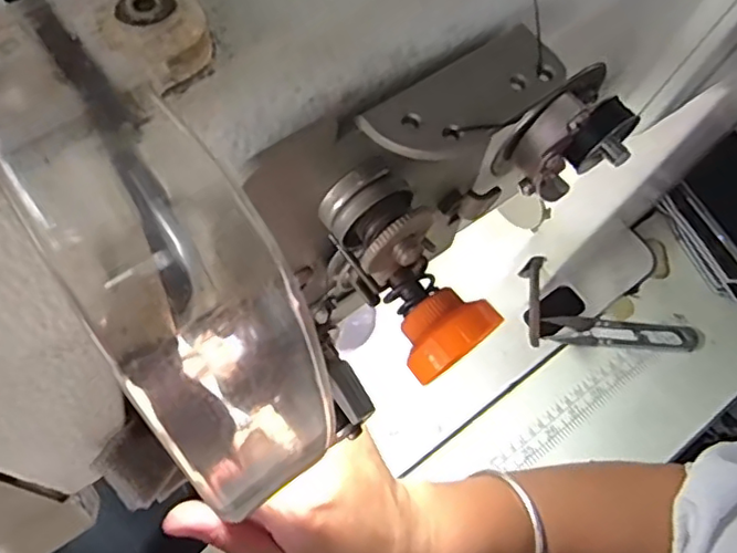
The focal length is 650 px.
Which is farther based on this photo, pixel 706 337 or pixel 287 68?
pixel 706 337

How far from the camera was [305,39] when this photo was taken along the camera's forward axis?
3.92 inches

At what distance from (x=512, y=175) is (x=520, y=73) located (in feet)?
0.248

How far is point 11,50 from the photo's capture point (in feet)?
0.281

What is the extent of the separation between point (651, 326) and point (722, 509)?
0.198 metres

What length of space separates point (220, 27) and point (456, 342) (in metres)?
0.078

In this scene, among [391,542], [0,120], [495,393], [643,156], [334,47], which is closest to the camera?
[0,120]

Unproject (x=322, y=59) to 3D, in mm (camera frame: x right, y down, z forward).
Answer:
(-7, -35, 103)

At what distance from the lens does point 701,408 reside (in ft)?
1.733

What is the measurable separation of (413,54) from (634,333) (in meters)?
0.480

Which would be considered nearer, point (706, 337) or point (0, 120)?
point (0, 120)

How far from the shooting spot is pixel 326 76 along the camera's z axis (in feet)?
0.347

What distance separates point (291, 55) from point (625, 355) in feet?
1.630

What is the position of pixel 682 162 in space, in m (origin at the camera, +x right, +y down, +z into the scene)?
(0.266, -0.098, 0.571)

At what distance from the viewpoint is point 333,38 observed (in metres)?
0.102

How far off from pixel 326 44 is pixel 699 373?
522 mm

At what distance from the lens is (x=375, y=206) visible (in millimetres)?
118

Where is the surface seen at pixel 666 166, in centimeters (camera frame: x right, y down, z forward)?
(25.7, -9.5, 57.8)

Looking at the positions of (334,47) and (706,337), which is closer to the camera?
(334,47)

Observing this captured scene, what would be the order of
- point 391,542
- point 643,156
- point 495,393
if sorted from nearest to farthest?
point 391,542 → point 643,156 → point 495,393

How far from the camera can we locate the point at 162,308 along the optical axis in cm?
8.0

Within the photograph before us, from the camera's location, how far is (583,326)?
54.6cm

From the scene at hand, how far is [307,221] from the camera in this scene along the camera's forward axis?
0.401ft
